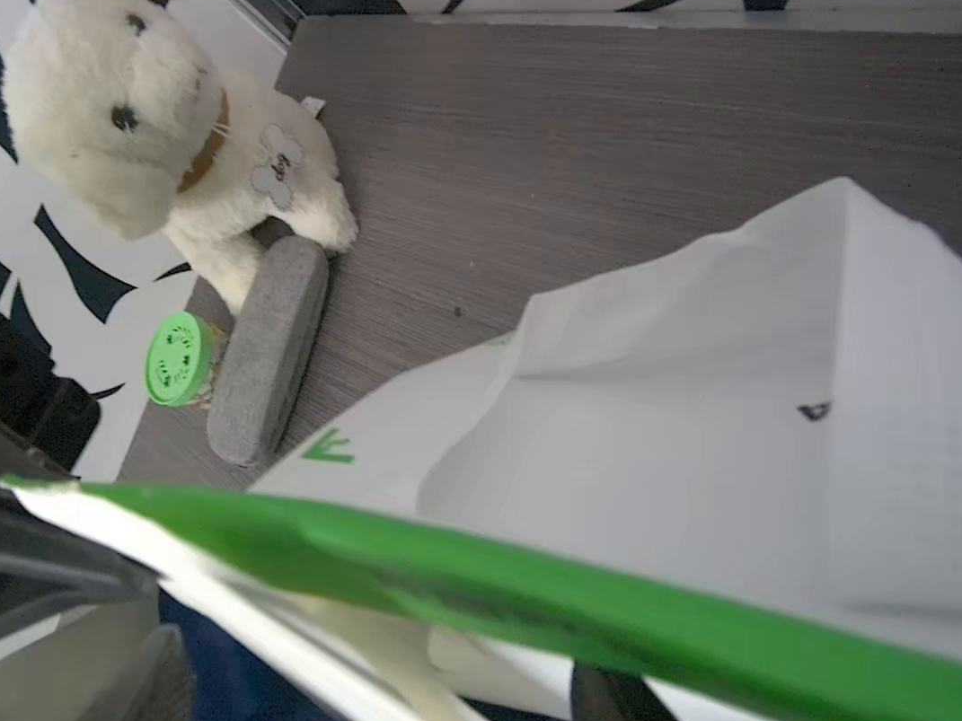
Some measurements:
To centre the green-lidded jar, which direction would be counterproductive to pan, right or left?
right

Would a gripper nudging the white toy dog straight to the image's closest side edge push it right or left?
left

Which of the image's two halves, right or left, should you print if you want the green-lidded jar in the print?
left

